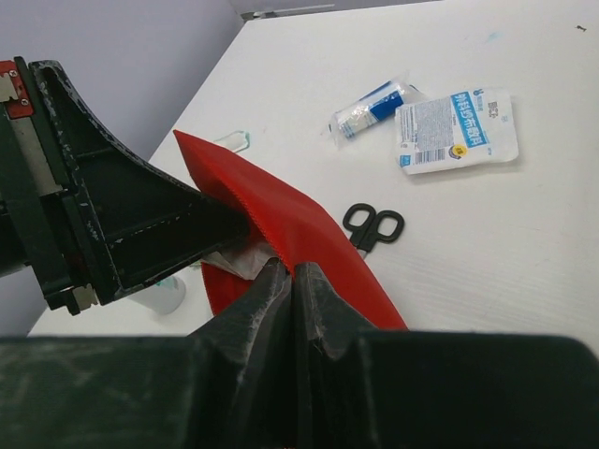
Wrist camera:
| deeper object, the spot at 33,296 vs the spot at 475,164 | The spot at 33,296. |
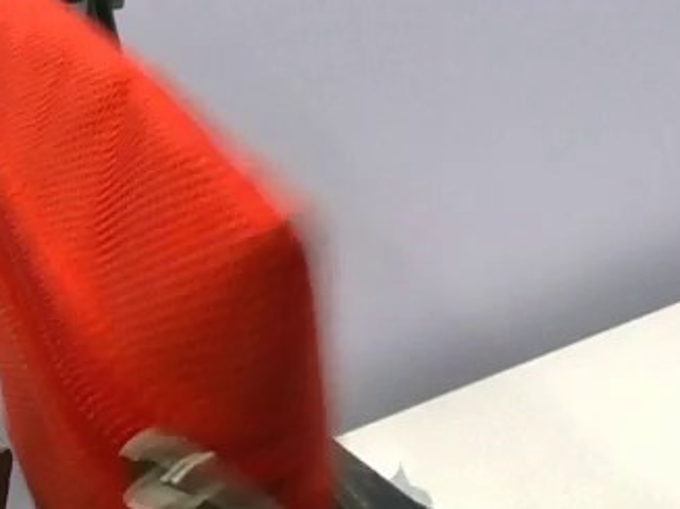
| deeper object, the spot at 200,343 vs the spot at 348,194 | The spot at 348,194. |
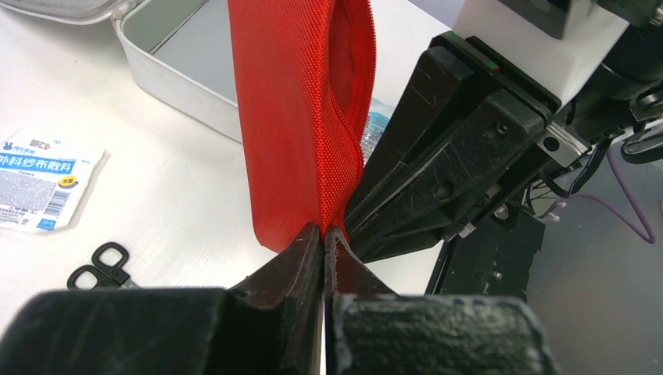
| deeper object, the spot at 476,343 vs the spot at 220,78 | The spot at 220,78. |
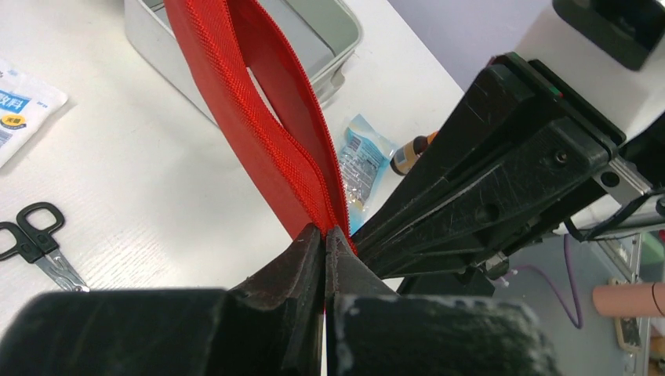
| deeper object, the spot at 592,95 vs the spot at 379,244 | The spot at 379,244. |
